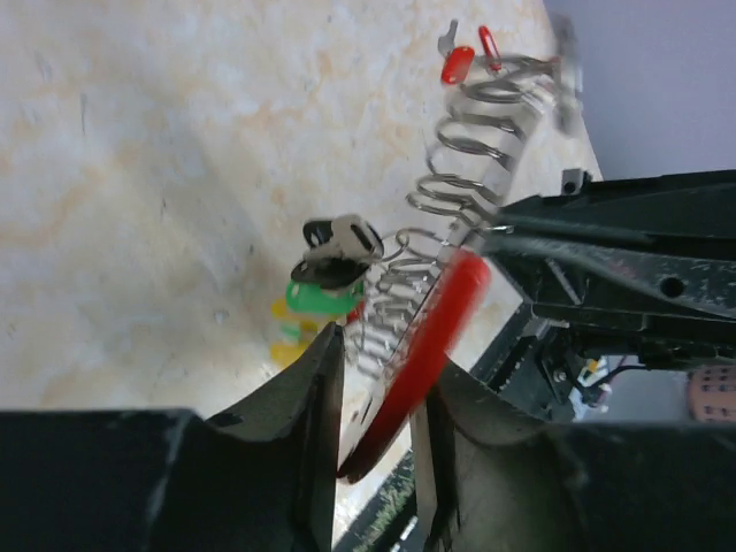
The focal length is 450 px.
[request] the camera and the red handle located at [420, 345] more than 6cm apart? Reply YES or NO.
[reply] YES
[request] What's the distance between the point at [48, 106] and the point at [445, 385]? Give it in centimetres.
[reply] Roughly 22.6cm
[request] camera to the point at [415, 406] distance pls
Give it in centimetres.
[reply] Roughly 10.0cm
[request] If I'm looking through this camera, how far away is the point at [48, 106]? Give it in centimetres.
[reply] Roughly 20.7cm
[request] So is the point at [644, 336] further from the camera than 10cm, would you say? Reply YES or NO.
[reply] YES
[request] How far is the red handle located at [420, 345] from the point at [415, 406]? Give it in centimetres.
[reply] Roughly 1.6cm
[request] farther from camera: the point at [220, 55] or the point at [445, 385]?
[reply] The point at [220, 55]
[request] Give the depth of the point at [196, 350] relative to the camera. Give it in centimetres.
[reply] Roughly 24.0cm
